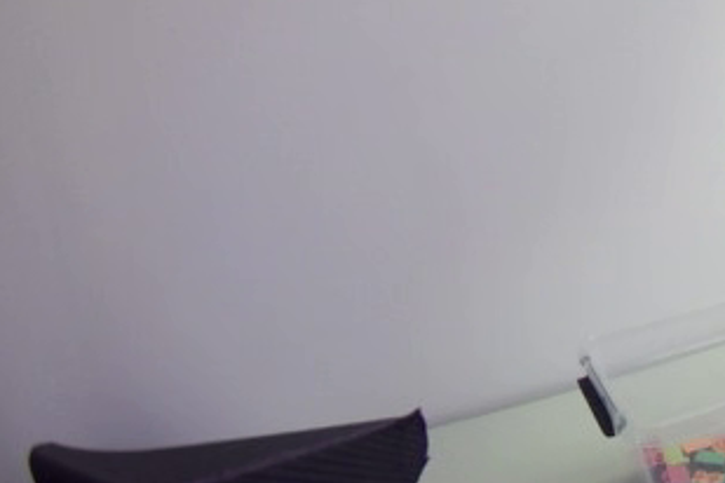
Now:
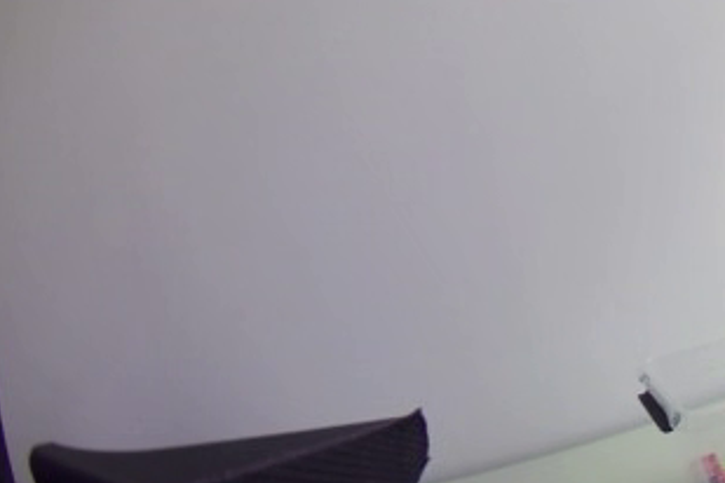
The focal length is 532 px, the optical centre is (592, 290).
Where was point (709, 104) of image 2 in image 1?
[674, 46]
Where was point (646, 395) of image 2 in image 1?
[585, 379]
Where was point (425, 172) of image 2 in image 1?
[350, 106]
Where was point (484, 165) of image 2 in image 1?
[416, 99]
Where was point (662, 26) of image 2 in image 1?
out of view
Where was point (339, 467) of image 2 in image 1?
on the gripper
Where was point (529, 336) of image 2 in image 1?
[458, 290]
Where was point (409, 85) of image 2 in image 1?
[338, 8]
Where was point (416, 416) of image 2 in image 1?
on the gripper
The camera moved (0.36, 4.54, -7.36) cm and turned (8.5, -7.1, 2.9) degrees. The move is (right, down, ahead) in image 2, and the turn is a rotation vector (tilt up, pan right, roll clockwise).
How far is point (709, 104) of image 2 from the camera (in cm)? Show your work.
Match in image 1: (674, 46)
Lens distortion: too large to triangulate
Depth ≈ 80.2 cm
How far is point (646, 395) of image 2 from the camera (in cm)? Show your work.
Match in image 1: (585, 379)
Lens distortion: small
Without the rotation = (585, 379) rotated by (-8.5, 7.1, -2.9) degrees = (659, 462)
Parallax in y = 462 - 395 = 67 px
Pixels from centre = 462 - 290 = 172 px
Depth = (focal length * move down - pixels from centre * move ahead) / parallax = (532 * 4.54 - 172 * (-7.36)) / 67 = (2415.28 - (-1265.92)) / 67 = 3681.2 / 67 = 54.9 cm
